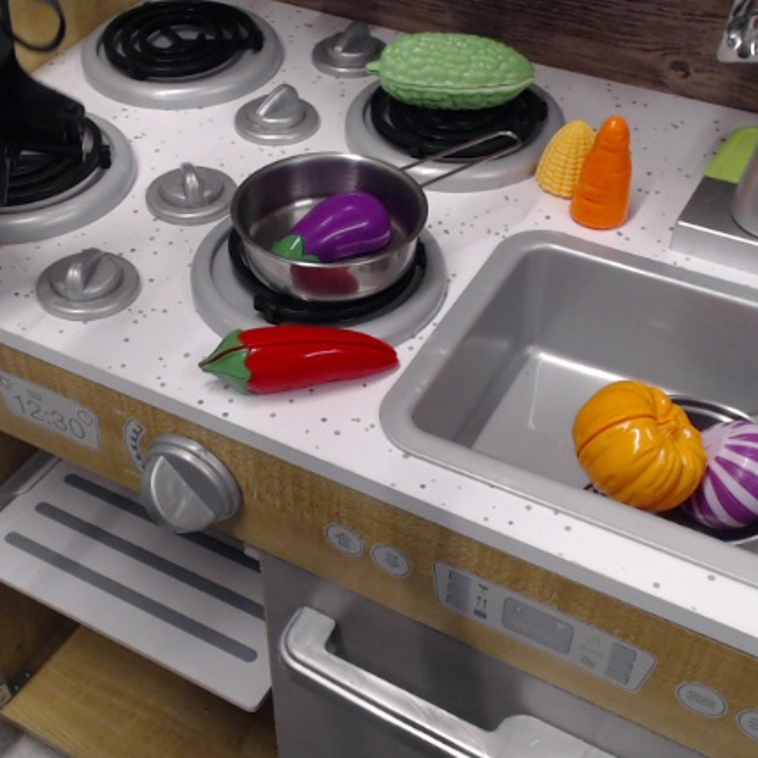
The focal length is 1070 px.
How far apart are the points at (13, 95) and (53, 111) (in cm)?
2.0
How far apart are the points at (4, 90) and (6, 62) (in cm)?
1.2
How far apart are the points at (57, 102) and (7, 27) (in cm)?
3.7
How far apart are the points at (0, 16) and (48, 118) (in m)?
0.050
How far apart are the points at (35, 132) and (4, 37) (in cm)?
4.4
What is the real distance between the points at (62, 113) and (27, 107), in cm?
1.6
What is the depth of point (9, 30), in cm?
47.7
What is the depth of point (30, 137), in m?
0.496
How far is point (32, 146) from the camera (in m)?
0.501
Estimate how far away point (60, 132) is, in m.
0.499
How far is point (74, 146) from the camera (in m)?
0.499
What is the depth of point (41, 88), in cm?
48.6
